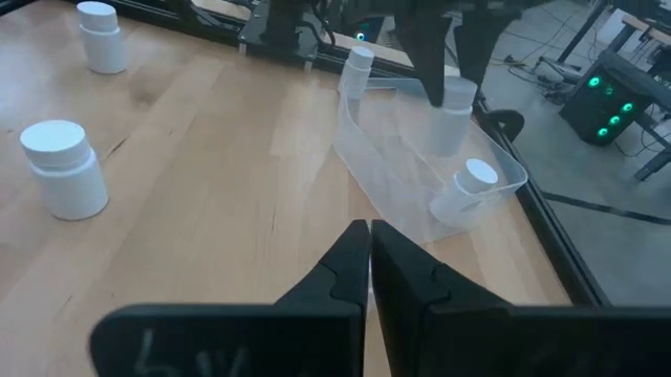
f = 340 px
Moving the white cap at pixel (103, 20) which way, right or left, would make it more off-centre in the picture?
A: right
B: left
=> B
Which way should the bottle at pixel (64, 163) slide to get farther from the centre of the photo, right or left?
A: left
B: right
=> A
